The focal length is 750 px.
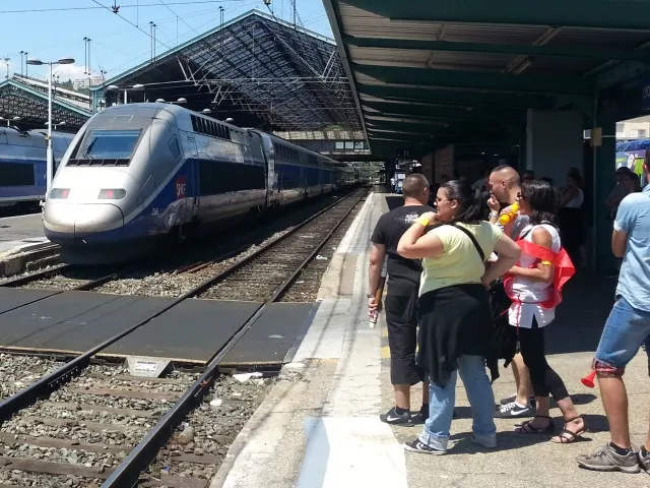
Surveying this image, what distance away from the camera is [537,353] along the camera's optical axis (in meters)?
4.86

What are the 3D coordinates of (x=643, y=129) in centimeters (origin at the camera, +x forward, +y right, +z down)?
(3844, 1628, -584)

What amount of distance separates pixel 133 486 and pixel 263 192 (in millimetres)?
20312

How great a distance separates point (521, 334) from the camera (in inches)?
192

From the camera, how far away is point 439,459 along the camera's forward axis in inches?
177

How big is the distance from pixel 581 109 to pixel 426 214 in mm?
7480

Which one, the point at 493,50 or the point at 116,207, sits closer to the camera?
the point at 493,50

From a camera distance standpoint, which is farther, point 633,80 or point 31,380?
point 633,80

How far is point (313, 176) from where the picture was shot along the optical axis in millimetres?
42031

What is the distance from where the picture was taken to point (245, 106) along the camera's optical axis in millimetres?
55531

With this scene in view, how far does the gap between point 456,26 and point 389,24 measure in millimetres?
937

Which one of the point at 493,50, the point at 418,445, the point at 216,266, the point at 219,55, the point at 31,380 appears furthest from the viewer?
the point at 219,55

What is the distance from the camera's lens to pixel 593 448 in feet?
15.1

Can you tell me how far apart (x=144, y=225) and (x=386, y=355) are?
23.0 feet

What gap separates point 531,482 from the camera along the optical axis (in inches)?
161

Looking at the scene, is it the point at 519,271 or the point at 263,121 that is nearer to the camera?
the point at 519,271

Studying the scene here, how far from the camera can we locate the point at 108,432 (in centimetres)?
554

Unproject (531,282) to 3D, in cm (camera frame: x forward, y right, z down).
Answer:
(480, 132, 24)

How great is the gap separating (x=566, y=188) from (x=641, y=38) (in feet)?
7.90

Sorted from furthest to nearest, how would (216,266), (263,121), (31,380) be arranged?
(263,121) → (216,266) → (31,380)

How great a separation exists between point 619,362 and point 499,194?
4.87 feet

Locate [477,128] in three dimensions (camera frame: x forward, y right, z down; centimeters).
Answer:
(1906, 388, -292)

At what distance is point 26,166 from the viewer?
31656 millimetres
